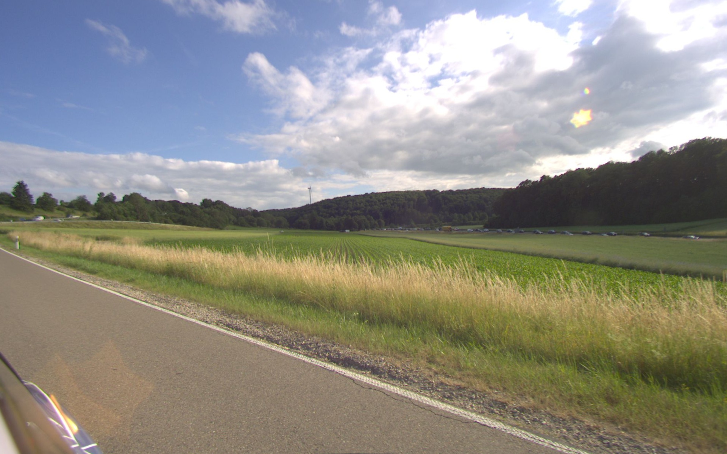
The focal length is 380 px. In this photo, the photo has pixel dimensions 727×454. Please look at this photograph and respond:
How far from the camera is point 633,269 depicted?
34.4m

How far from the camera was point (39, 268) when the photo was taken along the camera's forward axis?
1649cm

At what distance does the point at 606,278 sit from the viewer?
87.5 ft

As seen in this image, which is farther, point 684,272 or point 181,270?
point 684,272

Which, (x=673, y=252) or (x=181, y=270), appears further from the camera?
(x=673, y=252)

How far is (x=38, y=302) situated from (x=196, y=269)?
3929 millimetres

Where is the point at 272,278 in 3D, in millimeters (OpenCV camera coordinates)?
(-2066, 1247, 9182)

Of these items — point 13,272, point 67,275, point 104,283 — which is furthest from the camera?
point 13,272

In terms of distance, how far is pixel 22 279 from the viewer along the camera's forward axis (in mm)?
12673

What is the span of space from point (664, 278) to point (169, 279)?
108ft

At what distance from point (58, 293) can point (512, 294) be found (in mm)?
17235

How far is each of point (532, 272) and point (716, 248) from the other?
76571mm

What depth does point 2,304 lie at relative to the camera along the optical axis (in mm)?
7995

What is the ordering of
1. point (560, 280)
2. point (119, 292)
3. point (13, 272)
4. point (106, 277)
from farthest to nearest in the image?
point (560, 280) → point (13, 272) → point (106, 277) → point (119, 292)

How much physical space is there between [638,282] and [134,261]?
28673 mm

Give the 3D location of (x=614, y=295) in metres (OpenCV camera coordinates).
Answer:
(12.01, 3.18, 17.68)

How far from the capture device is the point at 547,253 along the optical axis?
51.2 m

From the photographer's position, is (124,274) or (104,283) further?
(124,274)

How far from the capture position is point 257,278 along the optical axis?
31.2 ft

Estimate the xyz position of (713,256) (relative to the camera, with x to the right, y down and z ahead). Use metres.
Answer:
(60.13, 5.07, 63.78)

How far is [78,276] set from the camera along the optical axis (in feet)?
45.3

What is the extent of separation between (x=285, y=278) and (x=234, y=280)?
1.69m

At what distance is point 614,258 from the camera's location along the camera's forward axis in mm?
38519
